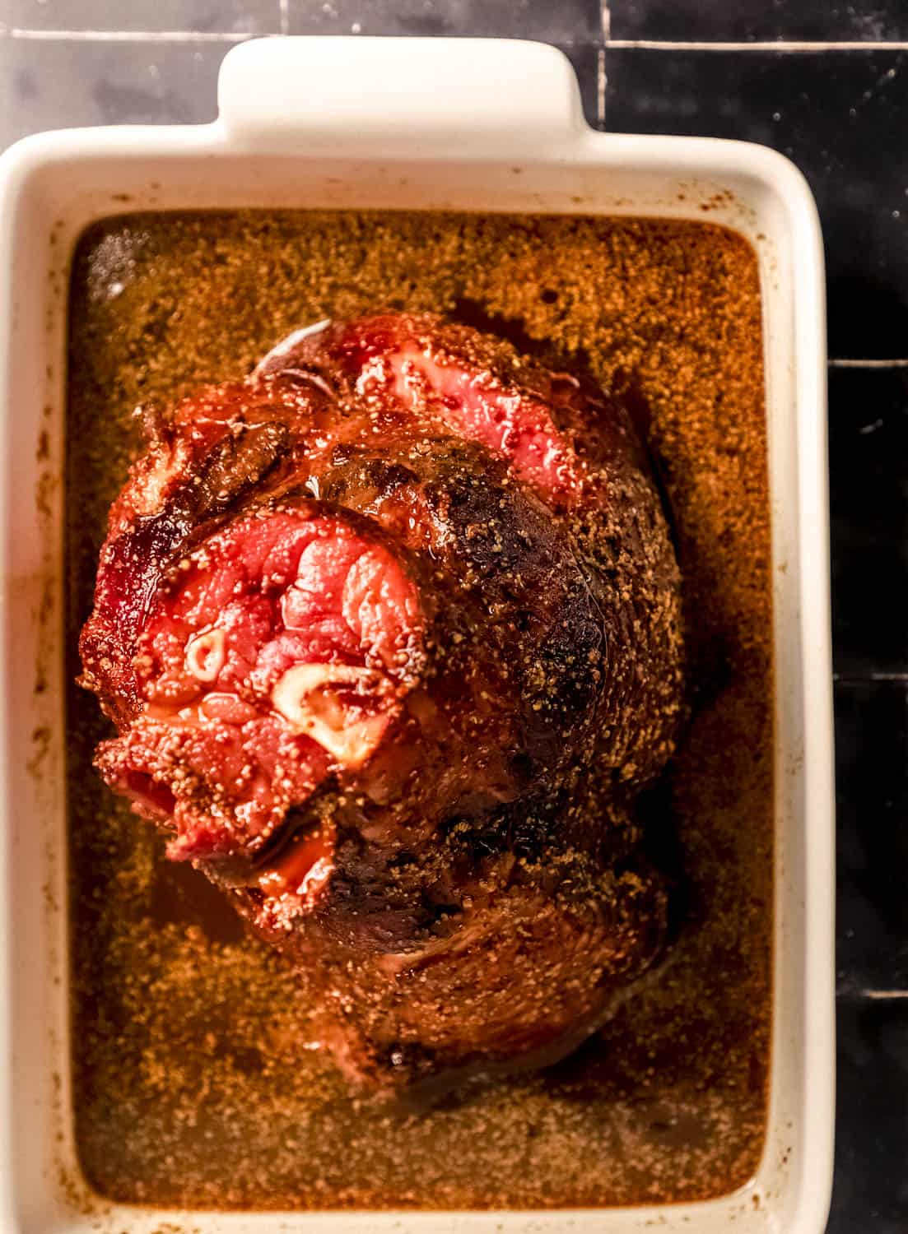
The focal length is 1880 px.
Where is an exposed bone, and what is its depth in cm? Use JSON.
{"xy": [328, 708], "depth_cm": 53.3}
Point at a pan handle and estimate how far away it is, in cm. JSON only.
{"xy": [398, 93], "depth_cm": 63.3}
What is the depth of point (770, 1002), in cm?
70.6
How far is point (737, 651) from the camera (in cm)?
70.4
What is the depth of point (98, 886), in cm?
70.9
